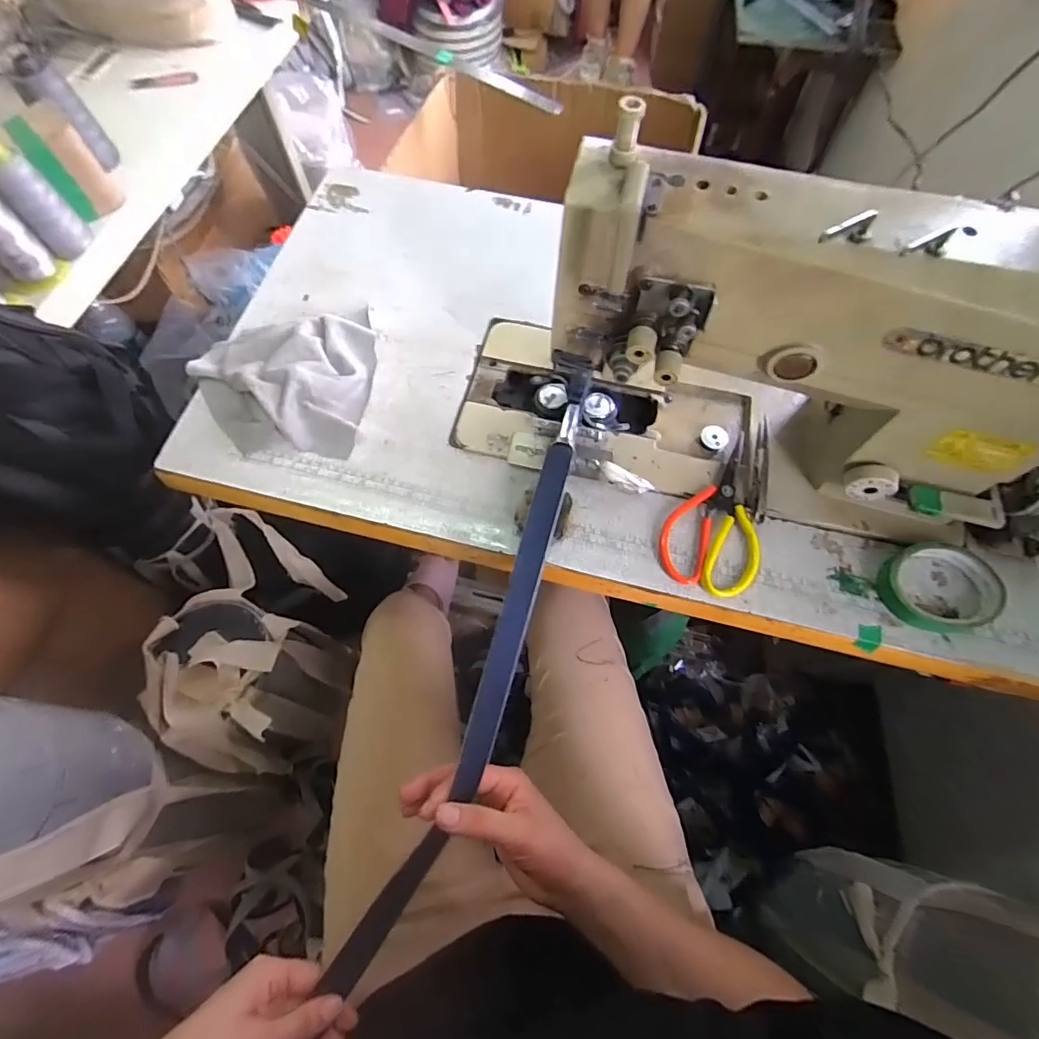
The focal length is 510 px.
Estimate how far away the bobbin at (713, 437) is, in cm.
54.1
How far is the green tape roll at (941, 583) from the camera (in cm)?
47.0
